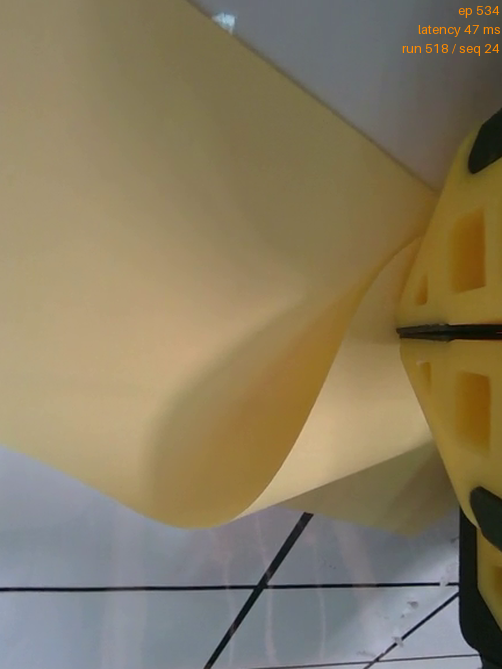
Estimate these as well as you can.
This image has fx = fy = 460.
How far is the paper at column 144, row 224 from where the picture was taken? 0.078 m.
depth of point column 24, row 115 0.065 m.
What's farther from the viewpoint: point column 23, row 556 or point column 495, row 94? Point column 23, row 556.
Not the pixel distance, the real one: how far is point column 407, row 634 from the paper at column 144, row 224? 0.259 m.
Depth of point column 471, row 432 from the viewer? 0.067 m.
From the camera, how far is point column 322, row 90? 0.068 m.
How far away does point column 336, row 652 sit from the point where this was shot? 0.240 m.
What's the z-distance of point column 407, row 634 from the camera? 0.237 m.
